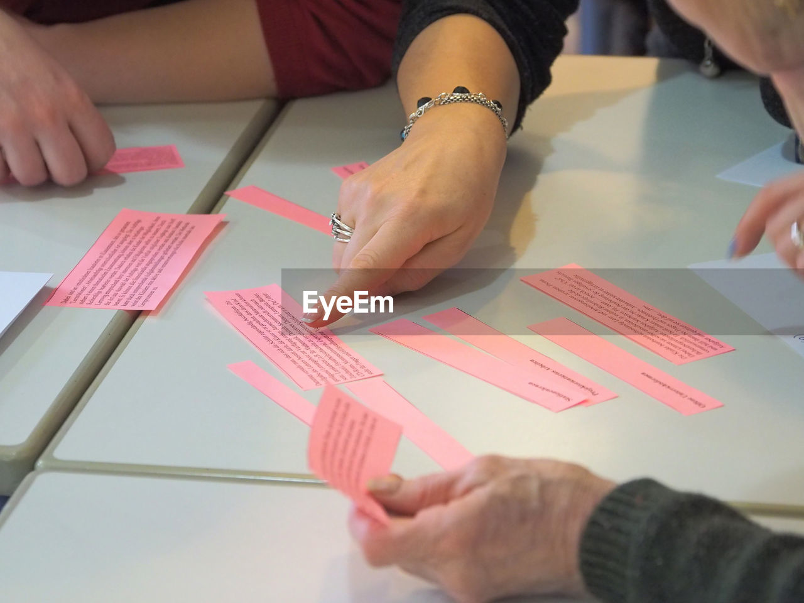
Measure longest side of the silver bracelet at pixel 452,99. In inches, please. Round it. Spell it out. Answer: Three inches
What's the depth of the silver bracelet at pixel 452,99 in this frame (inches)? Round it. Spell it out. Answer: Thirty-seven inches
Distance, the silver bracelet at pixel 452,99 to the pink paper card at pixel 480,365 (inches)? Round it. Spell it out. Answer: Ten inches
